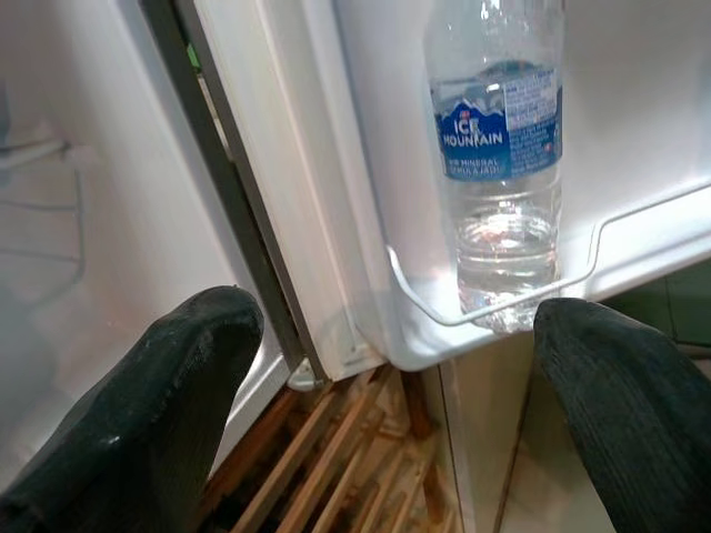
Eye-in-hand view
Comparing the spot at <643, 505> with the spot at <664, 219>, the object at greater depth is the spot at <664, 219>.
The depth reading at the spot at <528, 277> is 26.6 cm.
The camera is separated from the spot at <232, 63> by 23.3 cm.
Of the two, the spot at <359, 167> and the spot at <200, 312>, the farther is the spot at <359, 167>.
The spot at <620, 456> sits 6.9 cm from the camera.
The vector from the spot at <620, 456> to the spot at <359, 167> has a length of 17.8 cm.
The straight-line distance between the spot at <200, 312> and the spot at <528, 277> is 22.8 cm.
